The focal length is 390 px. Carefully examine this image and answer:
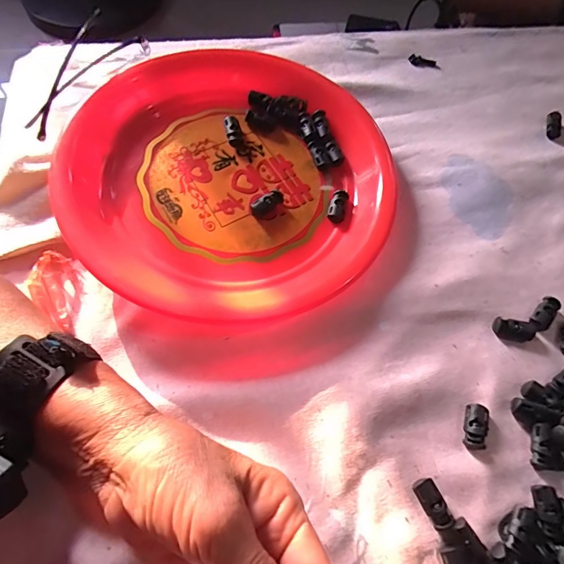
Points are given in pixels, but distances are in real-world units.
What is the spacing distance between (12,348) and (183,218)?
0.467ft

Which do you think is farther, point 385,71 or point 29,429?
point 385,71

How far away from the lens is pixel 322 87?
346 millimetres

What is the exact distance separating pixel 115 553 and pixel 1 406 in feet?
0.329

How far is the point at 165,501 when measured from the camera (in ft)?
0.570

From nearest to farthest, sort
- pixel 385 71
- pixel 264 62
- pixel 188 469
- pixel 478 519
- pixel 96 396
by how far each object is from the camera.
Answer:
1. pixel 188 469
2. pixel 96 396
3. pixel 478 519
4. pixel 264 62
5. pixel 385 71

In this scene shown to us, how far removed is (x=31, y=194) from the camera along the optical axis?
0.298 metres

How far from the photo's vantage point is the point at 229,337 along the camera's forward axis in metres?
0.276

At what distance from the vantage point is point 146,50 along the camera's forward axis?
1.182ft

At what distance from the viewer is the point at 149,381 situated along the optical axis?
0.866 ft

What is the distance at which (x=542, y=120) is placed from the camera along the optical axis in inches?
14.90

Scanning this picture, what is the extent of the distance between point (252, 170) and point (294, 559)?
268 millimetres

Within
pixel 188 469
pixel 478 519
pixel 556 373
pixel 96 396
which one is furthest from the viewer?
pixel 556 373

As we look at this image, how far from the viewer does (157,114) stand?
0.338m

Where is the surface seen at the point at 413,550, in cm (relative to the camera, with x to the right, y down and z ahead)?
(7.7, 15.7, 23.1)

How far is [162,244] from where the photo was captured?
0.962 feet

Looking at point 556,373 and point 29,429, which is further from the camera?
point 556,373

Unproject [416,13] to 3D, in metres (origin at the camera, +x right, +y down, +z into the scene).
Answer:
(0.212, -0.423, 0.609)

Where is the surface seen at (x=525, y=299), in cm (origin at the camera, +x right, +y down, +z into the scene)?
(18.7, 1.4, 30.1)

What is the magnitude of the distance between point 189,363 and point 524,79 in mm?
434

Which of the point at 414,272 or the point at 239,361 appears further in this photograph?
the point at 414,272

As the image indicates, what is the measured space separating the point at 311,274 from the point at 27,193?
225 mm

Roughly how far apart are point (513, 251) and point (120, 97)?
34.7 centimetres
